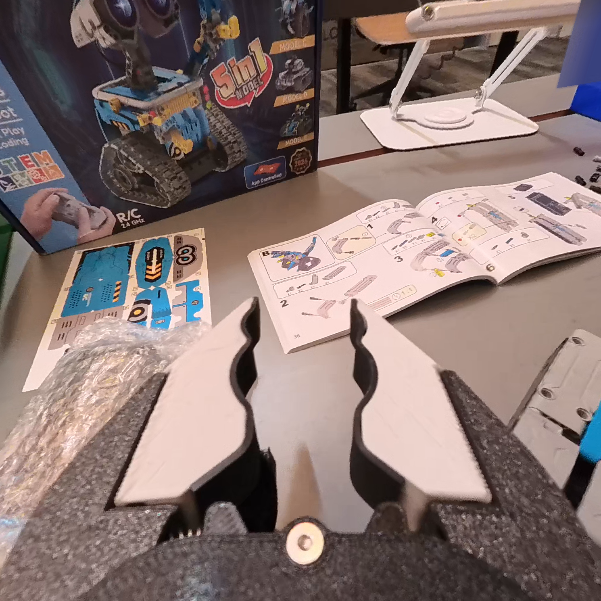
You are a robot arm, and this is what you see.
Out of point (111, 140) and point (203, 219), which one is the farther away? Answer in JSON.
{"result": "point (203, 219)"}

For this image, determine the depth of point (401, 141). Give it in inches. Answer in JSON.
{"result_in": 18.7}

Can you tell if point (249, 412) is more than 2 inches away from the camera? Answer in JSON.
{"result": true}

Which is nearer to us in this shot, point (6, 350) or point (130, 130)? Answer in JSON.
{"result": "point (6, 350)"}

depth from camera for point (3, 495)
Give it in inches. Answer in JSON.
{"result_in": 5.3}

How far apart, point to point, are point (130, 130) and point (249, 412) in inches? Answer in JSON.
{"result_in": 12.7}

